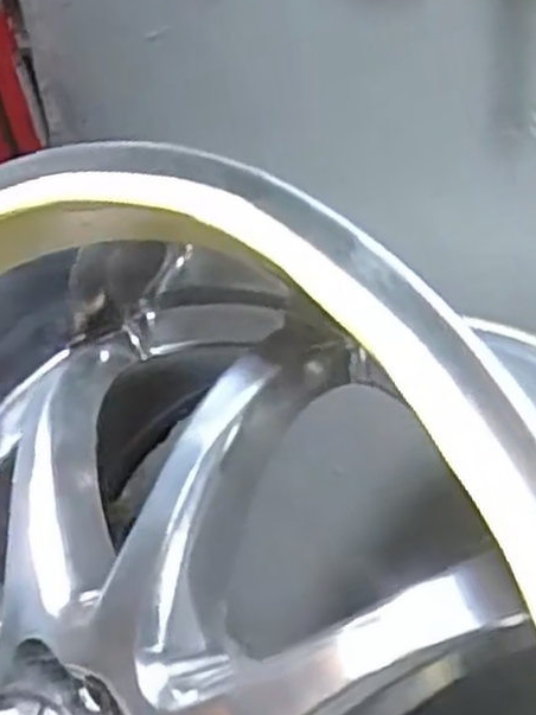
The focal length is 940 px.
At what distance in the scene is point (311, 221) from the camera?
251mm

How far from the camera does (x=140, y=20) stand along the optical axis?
76.1 centimetres

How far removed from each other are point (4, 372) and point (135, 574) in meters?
0.155

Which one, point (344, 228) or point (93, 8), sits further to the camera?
point (93, 8)

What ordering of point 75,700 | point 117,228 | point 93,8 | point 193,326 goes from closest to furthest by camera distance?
point 117,228 < point 75,700 < point 193,326 < point 93,8

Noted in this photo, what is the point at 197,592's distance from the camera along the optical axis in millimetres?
339

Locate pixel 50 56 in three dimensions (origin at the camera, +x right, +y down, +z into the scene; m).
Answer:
(-0.215, -0.298, 0.895)

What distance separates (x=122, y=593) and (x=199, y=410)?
70 millimetres

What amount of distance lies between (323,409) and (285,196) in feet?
0.398

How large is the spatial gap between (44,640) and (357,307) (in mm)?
195

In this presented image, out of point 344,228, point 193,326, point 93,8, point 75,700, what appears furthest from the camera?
point 93,8

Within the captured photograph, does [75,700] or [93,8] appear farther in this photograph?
[93,8]

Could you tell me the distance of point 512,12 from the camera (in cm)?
46.0

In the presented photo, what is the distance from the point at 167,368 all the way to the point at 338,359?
0.108m

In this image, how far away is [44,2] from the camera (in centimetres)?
86.1

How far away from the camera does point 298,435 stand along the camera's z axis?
35.4cm

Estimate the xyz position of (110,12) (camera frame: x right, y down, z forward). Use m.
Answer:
(-0.138, -0.303, 0.793)

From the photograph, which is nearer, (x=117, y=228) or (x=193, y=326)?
(x=117, y=228)

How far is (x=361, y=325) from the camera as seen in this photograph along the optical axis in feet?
0.783

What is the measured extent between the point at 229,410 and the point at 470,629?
111 mm

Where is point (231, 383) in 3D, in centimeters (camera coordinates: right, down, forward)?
(-1.3, 0.9, 33.9)

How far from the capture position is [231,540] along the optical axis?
0.347 meters

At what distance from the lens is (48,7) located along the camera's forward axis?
85.7 cm
